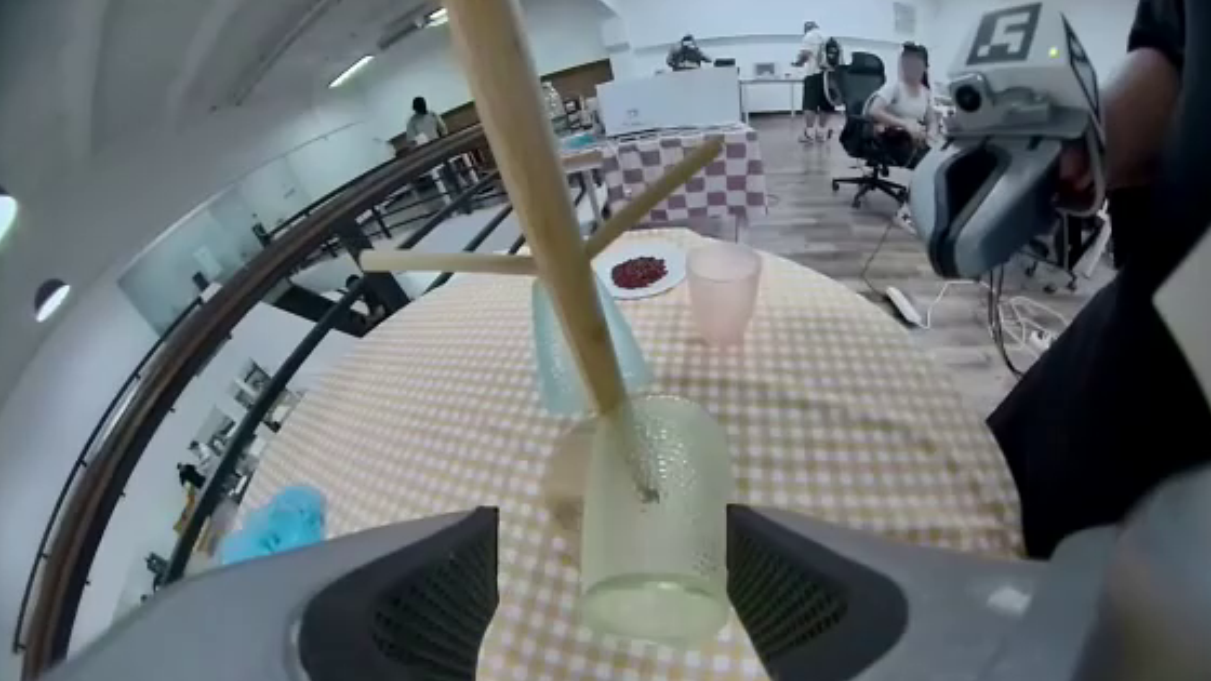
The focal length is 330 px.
Judging by the image, how wide do you think the cup at (x=714, y=316) is?
=> 6.4 cm
